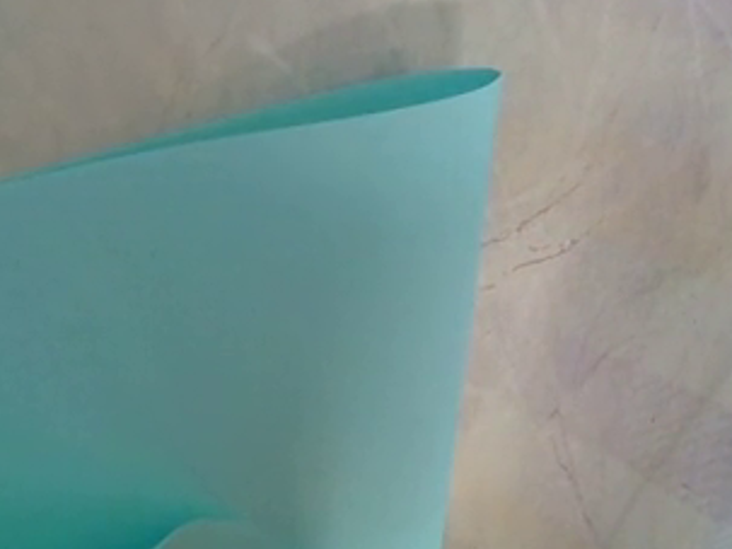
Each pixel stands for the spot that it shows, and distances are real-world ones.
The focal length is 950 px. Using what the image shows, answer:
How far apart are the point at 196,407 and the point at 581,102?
2.06 inches

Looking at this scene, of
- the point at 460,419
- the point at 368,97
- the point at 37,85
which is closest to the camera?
the point at 37,85

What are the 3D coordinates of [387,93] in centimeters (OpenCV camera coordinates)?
(0.2, -1.4, 7.8)

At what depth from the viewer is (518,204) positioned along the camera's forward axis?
98 mm

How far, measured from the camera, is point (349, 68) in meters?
0.074

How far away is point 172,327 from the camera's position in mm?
69

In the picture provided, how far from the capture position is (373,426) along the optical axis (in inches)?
3.55

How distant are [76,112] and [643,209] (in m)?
0.079

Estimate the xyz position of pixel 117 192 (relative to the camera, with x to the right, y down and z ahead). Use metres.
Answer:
(-0.016, -0.005, 0.061)

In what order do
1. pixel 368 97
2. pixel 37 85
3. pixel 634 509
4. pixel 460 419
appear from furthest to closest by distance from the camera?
pixel 634 509 > pixel 460 419 > pixel 368 97 > pixel 37 85

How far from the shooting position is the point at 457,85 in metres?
0.083

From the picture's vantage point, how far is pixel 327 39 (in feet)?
0.235

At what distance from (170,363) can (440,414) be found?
0.120 feet

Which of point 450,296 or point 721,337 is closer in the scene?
point 450,296

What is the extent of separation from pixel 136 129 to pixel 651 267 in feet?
0.271

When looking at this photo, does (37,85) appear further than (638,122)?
No

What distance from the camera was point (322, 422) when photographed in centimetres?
8.4

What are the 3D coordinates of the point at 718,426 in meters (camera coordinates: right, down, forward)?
(0.061, 0.027, 0.168)

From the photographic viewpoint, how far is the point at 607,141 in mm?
107

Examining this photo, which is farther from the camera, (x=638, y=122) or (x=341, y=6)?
(x=638, y=122)

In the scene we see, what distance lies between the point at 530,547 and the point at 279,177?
0.079 metres

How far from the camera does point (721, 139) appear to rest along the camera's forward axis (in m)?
0.128
